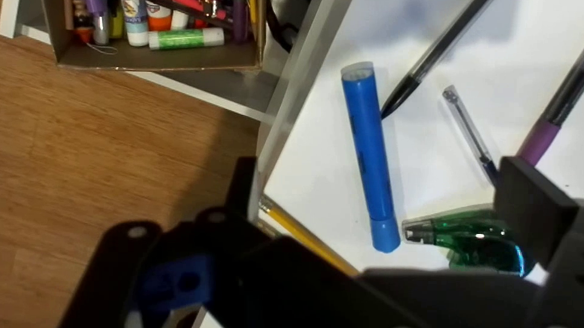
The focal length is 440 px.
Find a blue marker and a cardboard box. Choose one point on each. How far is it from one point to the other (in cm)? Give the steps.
Blue marker: pixel (360, 89), depth ≈ 23.0 cm
Cardboard box: pixel (231, 56), depth ≈ 46.3 cm
Gap in the image plane ≈ 11.3 cm
Depth gap = 46.3 − 23.0 = 23.3 cm
Distance = √(gap in the image plane² + depth gap²) = √(11.3² + 23.3²) = 25.9 cm
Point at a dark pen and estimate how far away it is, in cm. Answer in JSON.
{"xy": [416, 78], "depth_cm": 24.2}
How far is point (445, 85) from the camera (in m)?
0.25
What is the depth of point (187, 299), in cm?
11.5
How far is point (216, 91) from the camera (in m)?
0.56
